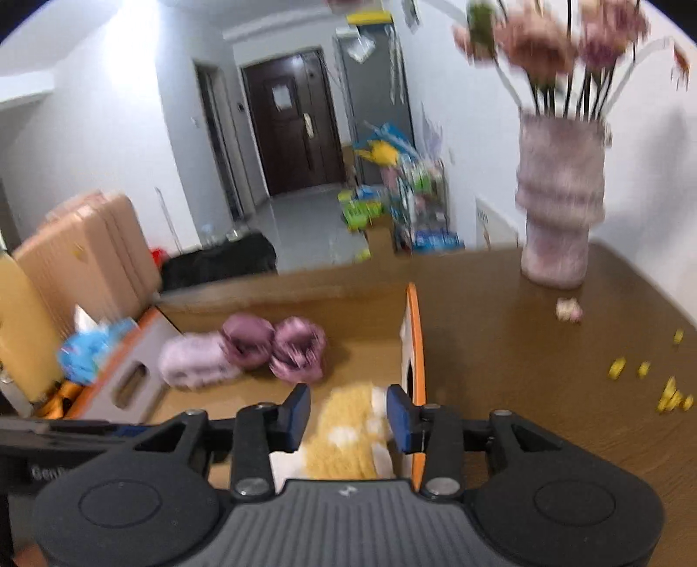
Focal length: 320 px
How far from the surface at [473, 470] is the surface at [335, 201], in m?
Approximately 3.86 m.
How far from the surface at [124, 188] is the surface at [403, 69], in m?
Approximately 2.66 m.
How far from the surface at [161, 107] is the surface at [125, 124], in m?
Approximately 0.40 m.
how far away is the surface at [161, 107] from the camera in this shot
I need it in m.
Approximately 1.90 m.
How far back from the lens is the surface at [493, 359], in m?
Approximately 0.32 m.
